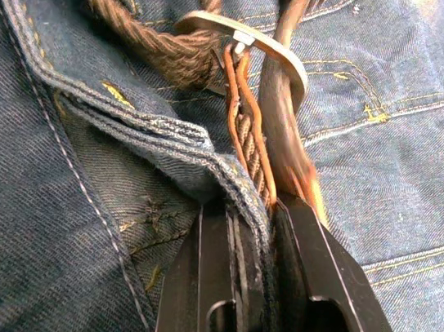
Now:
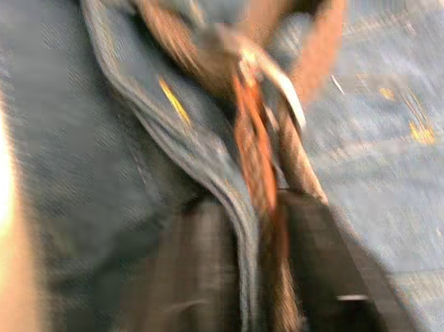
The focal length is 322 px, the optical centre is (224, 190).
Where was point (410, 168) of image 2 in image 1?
[369, 152]
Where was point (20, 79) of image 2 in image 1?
out of view
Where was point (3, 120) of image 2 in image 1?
out of view
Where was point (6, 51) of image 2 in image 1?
out of view
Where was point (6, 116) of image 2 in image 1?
out of view
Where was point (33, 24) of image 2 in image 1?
out of view
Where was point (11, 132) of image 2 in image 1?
out of view
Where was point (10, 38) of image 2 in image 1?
out of view
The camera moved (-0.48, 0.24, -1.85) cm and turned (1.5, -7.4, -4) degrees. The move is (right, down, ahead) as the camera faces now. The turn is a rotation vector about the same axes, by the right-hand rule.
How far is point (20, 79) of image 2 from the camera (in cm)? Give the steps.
Match in image 1: out of view, so can't triangulate
Depth by eye ≈ 12.8 cm
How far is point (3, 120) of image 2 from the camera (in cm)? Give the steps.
Match in image 1: out of view, so can't triangulate
Depth by eye ≈ 12.2 cm
